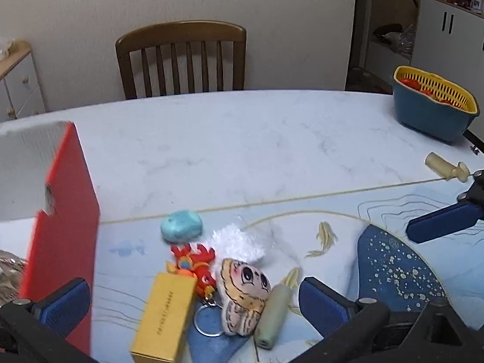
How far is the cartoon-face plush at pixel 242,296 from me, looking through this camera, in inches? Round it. 9 inches.
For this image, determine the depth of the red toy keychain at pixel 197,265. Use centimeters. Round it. 27 centimeters.
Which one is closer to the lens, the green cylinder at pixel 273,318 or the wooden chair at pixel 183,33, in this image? The green cylinder.
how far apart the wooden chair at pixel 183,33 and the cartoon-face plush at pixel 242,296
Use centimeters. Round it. 103 centimeters.
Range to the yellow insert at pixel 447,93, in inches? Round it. 19 inches.
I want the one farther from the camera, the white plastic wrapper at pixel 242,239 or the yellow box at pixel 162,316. The white plastic wrapper.
